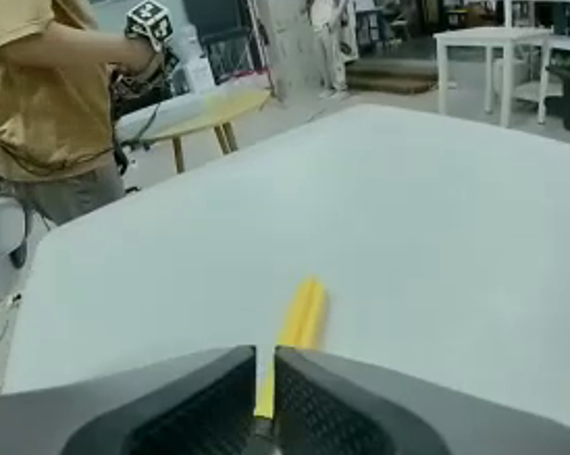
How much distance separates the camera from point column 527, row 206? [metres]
about 0.246 m
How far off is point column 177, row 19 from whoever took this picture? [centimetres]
about 384.8 cm
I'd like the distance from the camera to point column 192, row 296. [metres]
about 0.250 m
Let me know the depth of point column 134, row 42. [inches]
about 21.2 in
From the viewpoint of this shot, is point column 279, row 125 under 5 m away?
yes
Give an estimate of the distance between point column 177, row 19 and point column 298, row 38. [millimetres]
about 1807 mm
